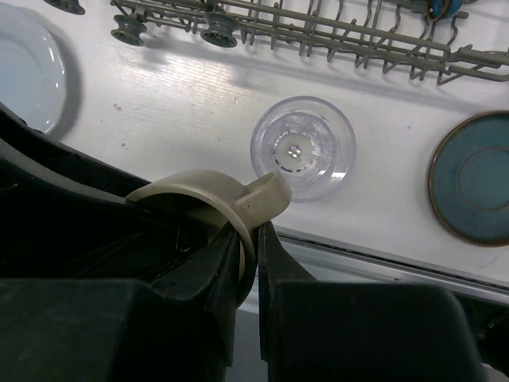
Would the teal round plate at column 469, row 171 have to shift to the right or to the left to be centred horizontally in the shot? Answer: left
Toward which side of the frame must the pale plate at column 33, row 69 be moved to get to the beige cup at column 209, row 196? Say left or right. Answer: right
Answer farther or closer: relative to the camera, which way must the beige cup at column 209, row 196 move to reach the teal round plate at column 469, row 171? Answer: farther
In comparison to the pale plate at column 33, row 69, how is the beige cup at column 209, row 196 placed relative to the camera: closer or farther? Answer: closer
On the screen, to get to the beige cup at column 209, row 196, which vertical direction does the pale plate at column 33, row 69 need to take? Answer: down
